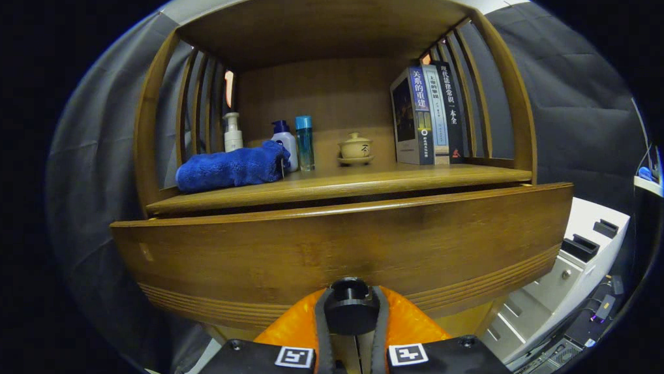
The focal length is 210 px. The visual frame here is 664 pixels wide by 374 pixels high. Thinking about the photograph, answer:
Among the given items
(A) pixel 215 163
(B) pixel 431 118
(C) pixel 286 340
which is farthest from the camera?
(B) pixel 431 118

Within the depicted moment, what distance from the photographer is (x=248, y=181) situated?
0.936 feet

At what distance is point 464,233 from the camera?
0.458 feet

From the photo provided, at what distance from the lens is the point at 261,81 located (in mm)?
528

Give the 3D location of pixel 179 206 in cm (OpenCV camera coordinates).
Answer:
(-19.4, 2.4, 21.1)

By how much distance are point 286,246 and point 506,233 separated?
19.5 centimetres

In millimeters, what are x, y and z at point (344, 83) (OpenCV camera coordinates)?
(28, -333, 522)

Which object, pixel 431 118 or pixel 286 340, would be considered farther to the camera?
pixel 431 118

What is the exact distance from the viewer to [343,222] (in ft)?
0.46

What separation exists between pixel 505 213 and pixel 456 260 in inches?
2.66

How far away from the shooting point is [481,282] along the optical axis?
0.14 metres

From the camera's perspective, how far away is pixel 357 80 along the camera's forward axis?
1.701ft

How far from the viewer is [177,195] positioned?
0.27 meters

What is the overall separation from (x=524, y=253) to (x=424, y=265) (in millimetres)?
137

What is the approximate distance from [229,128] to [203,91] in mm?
141

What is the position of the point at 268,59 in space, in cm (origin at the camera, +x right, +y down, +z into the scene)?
(-19.1, -41.6, 46.3)

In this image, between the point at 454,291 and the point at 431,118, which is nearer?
the point at 454,291

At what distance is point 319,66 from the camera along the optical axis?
51.5cm

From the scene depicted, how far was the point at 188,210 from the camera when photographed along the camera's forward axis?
214 mm

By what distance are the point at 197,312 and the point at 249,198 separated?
0.17m

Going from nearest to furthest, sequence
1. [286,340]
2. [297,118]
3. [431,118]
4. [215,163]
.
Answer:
[286,340]
[215,163]
[431,118]
[297,118]

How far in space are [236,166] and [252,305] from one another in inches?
8.17

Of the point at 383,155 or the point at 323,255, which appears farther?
the point at 383,155
